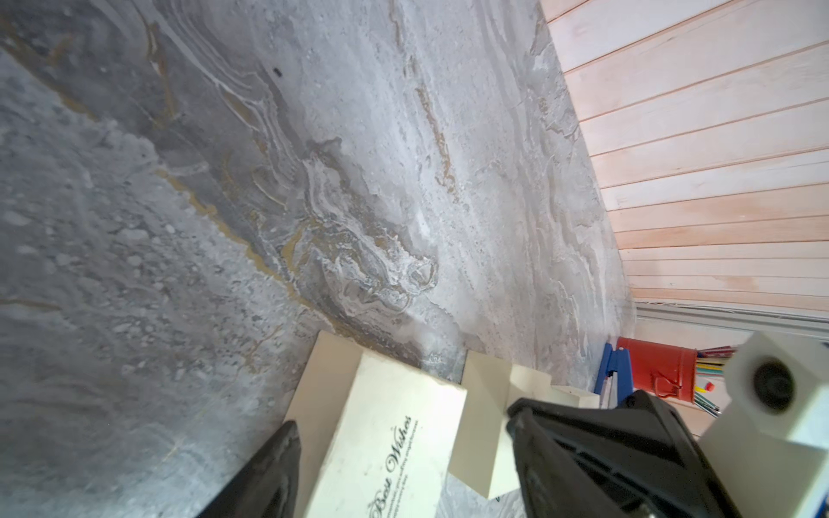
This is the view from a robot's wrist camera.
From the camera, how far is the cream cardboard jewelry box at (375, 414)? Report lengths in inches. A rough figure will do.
4 inches
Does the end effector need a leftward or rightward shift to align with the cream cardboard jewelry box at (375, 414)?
left
